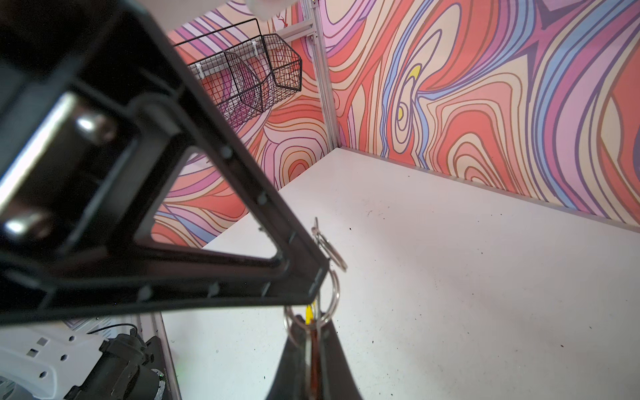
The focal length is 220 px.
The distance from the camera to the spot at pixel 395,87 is 614 mm.
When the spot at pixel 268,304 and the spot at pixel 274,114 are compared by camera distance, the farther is the spot at pixel 274,114.
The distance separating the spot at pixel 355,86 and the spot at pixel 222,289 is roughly 761 mm.
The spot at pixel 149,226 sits 71 mm from the camera.
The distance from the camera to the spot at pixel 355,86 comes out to 710 mm.
